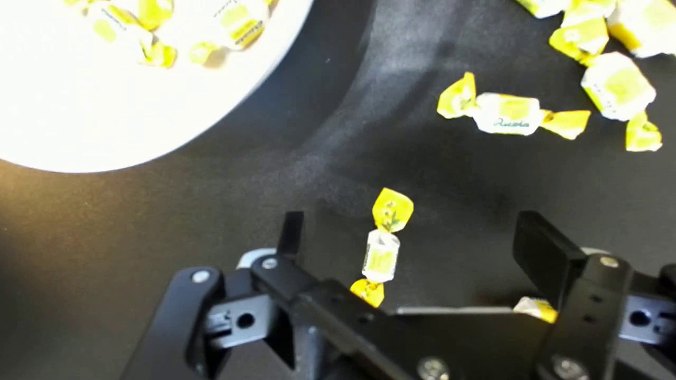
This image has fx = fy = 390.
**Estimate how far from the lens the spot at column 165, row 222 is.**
0.205 meters from the camera.

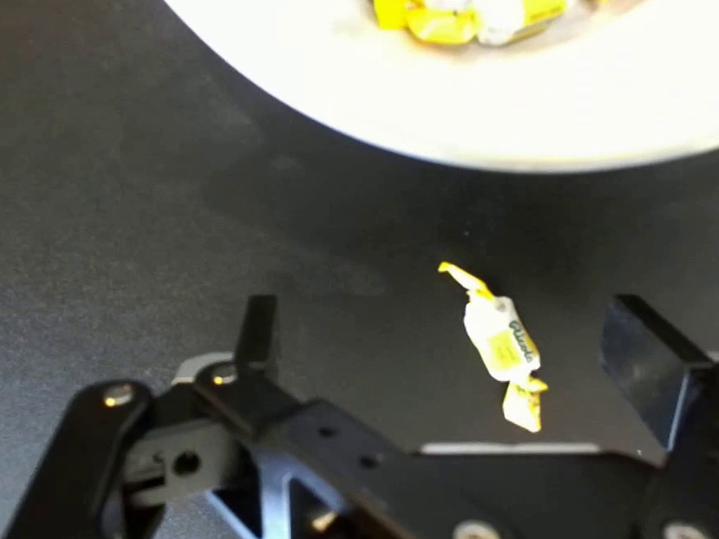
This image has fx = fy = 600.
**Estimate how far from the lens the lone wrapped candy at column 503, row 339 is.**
0.173 meters from the camera.

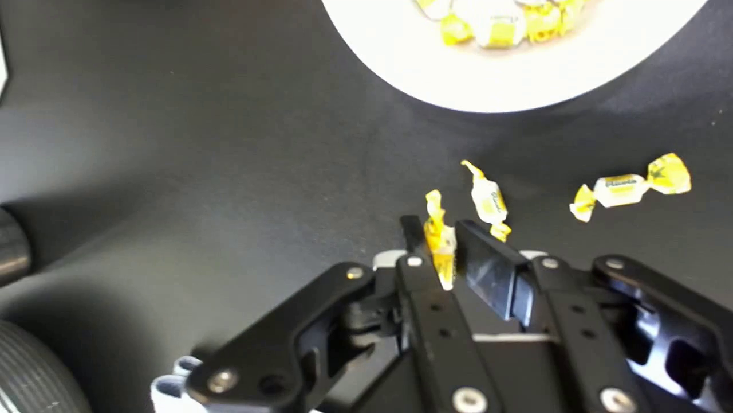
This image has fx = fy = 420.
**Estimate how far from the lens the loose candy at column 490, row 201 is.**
0.246 meters from the camera.

